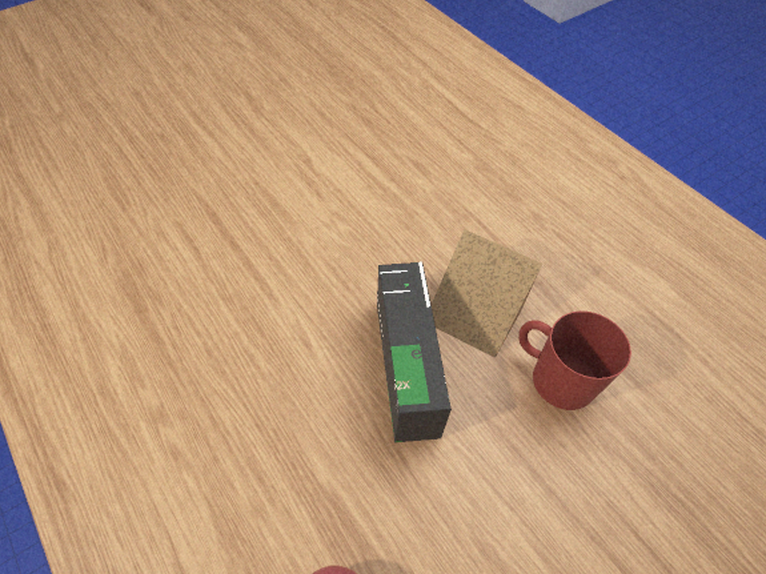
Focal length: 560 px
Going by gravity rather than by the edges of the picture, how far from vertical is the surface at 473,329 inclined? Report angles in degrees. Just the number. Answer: 40
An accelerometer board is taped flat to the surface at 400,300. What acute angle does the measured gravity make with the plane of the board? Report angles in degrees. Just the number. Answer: 90
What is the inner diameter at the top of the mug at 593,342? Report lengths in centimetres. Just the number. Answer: 7.6
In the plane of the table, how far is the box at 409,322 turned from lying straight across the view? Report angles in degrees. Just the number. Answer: 83
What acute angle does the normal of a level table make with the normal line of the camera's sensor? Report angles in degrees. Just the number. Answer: 36
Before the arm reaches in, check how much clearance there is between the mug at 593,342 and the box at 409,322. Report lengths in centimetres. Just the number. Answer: 9.8
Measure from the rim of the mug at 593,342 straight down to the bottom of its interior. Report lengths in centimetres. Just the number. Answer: 8.2
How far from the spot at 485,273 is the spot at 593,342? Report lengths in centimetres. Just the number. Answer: 13.9
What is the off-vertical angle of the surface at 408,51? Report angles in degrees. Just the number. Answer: 90
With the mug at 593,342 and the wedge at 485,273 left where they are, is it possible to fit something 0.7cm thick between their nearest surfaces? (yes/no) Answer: Yes
